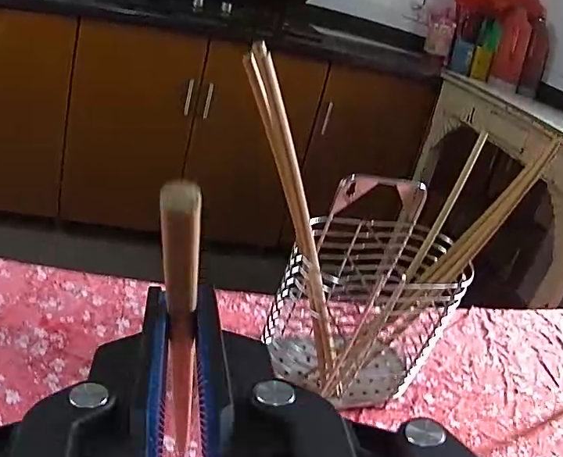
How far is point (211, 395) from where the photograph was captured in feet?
0.273

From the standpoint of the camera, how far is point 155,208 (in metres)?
1.517

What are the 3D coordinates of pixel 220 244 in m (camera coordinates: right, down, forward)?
(-0.207, 0.057, 1.655)

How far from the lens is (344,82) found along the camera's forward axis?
1.449 meters

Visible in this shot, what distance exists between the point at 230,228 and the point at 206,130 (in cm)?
36.6

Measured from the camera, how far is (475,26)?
191.9 centimetres

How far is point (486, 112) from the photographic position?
1.267 meters

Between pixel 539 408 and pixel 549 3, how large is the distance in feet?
6.994

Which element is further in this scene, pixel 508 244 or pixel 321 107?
pixel 321 107

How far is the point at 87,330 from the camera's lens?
359mm

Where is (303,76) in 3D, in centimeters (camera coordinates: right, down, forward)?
(7.4, -45.3, 141.0)

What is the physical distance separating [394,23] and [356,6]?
7.77 inches

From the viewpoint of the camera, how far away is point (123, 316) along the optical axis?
0.390m

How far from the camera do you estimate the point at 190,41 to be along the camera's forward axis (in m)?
1.269

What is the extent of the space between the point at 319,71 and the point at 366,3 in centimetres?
71.7

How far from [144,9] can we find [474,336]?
120.1 centimetres

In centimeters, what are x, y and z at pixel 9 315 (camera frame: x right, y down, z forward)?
(-21.4, 7.6, 34.0)

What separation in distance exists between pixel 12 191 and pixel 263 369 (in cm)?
153.1

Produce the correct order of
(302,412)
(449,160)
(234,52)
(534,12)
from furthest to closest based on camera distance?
(534,12) > (449,160) > (234,52) > (302,412)

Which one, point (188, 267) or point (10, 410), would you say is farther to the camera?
point (10, 410)

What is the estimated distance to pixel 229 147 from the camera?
57.86 inches

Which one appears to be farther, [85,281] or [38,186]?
[38,186]

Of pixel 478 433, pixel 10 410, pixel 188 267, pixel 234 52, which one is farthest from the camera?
pixel 234 52
